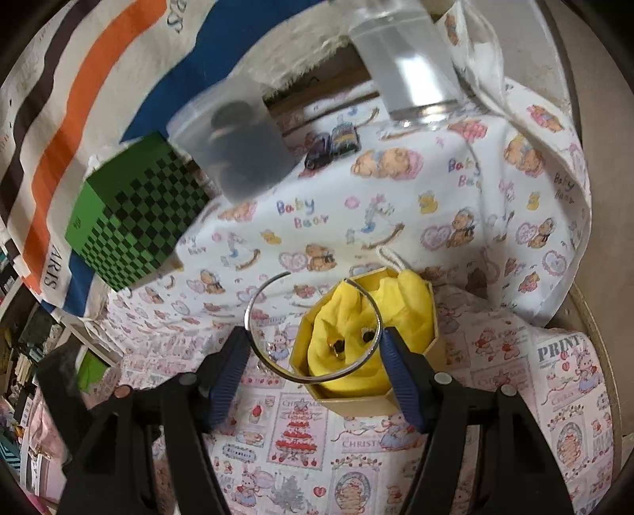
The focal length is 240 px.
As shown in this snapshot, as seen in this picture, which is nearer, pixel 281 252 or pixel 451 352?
pixel 451 352

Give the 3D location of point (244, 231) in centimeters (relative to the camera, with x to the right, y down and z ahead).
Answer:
(-6.2, -3.2, 20.6)

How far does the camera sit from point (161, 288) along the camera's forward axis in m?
0.290

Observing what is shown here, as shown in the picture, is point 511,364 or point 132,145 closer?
point 511,364

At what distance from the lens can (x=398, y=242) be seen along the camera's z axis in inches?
7.31

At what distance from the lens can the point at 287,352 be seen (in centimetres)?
25.2

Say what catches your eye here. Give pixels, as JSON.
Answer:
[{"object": "silver bangle", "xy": [277, 370]}]

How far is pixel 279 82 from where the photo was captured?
0.597 ft

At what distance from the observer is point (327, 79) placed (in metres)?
0.248

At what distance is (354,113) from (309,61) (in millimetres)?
77

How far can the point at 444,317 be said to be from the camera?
0.648 feet

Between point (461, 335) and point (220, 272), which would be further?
point (220, 272)

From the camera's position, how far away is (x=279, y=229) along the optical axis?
0.648ft

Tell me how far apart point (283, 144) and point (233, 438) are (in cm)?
29.1

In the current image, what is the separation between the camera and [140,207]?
0.676 ft

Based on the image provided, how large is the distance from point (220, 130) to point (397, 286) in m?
0.192

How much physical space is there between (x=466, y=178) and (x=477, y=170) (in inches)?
0.46

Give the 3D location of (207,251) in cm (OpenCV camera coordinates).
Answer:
(-11.1, -1.6, 23.1)
